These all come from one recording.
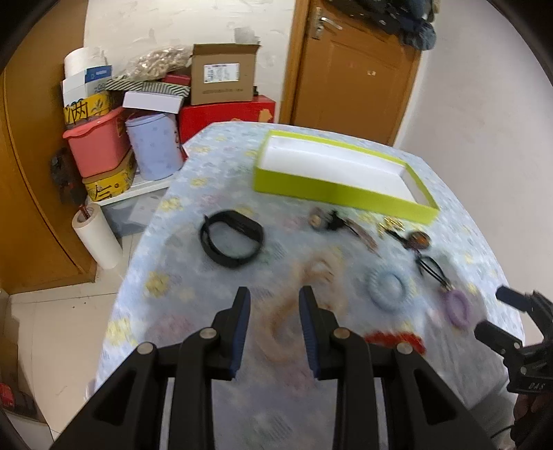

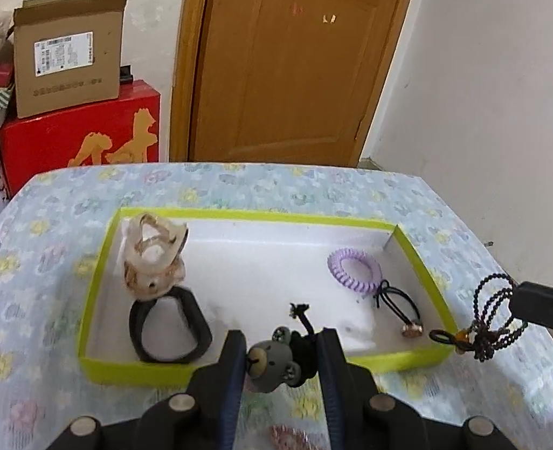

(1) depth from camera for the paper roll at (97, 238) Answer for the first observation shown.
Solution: 57 cm
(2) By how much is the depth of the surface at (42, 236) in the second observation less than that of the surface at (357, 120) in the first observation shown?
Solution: 79 cm
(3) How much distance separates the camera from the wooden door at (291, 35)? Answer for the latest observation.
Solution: 94 cm
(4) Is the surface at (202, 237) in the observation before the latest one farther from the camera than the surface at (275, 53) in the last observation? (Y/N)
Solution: N
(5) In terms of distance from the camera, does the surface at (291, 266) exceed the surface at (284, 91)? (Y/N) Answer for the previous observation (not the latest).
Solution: N
